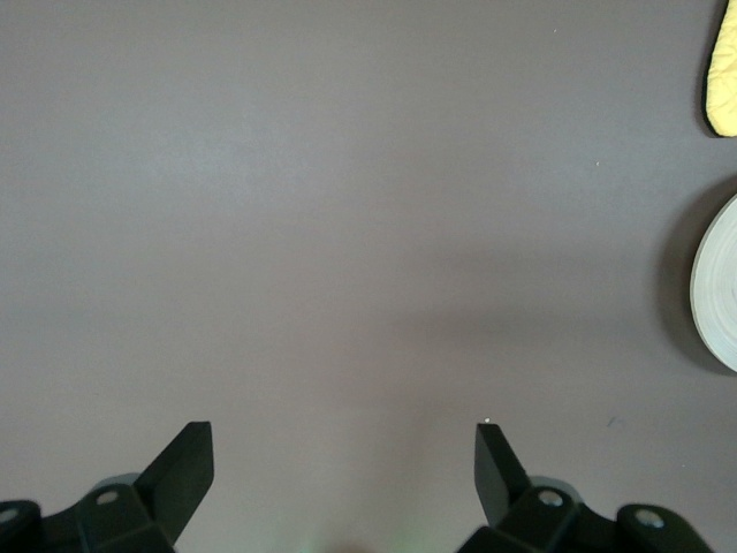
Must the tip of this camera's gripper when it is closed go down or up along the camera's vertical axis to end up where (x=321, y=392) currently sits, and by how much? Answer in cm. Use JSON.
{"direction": "down", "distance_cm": 10.0}

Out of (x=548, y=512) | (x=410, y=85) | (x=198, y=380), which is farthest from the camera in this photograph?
(x=198, y=380)

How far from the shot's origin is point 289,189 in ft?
1.976

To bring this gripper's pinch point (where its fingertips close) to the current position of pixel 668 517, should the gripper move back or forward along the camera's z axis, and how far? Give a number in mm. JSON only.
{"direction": "back", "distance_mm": 70}

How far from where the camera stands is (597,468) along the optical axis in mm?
678

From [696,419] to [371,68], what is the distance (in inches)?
27.34

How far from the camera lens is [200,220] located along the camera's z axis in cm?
60.9

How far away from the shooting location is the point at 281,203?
0.605m

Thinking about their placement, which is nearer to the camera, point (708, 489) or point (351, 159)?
point (351, 159)

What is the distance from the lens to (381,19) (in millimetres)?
567

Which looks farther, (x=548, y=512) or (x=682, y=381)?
(x=682, y=381)

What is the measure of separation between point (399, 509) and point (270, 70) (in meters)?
0.660

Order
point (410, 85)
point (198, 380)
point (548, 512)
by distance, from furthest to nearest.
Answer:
point (198, 380), point (410, 85), point (548, 512)

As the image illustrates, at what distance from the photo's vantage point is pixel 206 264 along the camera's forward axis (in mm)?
619

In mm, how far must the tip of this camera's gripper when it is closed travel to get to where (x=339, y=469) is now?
558

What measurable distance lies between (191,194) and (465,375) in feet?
1.510

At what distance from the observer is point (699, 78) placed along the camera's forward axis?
584 mm

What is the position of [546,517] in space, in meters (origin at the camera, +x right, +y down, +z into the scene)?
(0.038, 0.052, 0.097)

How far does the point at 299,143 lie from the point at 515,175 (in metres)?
0.292

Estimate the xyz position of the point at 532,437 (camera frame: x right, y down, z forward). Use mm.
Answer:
(241, 234, 668)

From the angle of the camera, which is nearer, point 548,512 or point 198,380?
point 548,512

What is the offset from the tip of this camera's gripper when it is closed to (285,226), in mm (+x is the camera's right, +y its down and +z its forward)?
(-109, -138, 446)

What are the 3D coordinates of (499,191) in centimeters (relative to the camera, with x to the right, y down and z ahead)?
(17.2, -12.2, 60.5)

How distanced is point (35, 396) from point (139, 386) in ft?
0.514

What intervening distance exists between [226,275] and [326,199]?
0.576 ft

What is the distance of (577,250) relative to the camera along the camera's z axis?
0.620m

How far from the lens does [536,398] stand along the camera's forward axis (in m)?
0.657
